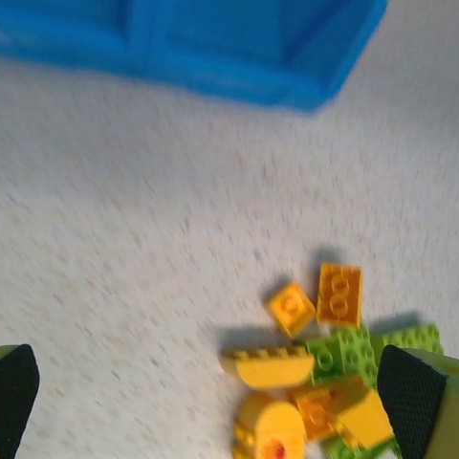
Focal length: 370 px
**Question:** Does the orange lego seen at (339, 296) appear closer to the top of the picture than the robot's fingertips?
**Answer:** Yes.

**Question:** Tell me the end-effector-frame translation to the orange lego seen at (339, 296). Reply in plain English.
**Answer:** Shift 10.6 centimeters right, 11.1 centimeters down and 17.5 centimeters forward.

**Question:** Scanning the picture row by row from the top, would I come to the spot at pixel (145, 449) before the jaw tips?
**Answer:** No.

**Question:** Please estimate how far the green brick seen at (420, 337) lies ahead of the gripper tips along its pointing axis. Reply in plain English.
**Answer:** 17.9 centimeters in the pointing direction.

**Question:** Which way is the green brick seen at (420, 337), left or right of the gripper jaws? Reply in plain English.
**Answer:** Right, judging by the image.

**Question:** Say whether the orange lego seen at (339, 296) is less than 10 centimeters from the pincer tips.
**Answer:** No.

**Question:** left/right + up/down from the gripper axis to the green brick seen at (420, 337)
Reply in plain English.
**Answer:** The sideways and vertical offset from the gripper's axis to the green brick seen at (420, 337) is 18.5 centimeters right and 15.7 centimeters down.

